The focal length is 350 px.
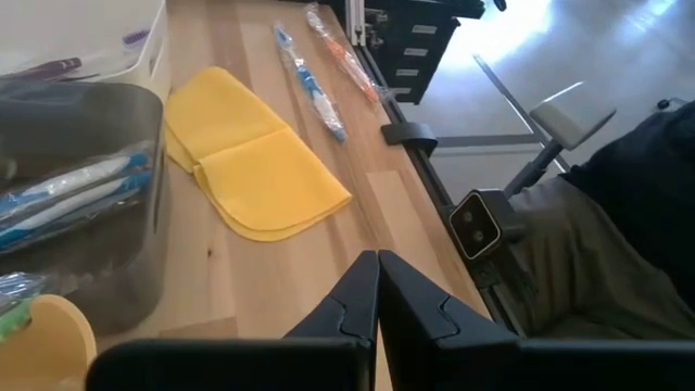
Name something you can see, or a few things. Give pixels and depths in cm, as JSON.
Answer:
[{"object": "counter", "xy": [326, 261], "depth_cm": 27.0}]

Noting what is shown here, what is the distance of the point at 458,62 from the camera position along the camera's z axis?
90.70 inches

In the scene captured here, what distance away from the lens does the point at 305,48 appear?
1.455 ft

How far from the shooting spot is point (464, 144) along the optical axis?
1771mm

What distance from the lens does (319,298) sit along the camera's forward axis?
0.824 feet

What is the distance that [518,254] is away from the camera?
10.37 inches

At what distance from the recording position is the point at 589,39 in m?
3.041

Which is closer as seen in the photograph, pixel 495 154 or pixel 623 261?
pixel 623 261

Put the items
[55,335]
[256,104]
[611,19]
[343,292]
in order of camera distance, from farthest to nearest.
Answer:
[611,19], [256,104], [55,335], [343,292]

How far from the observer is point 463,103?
6.585ft

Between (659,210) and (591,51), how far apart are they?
3.105 m

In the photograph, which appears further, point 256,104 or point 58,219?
point 256,104

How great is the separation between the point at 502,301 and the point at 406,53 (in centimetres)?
48.7

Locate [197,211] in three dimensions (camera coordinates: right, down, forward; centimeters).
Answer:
(-11.8, 1.0, 27.2)

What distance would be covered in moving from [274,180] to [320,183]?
40mm

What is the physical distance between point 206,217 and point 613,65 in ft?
11.596

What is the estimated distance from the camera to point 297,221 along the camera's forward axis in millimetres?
283

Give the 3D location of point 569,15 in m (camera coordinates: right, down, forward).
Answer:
(2.095, -1.745, 3.311)
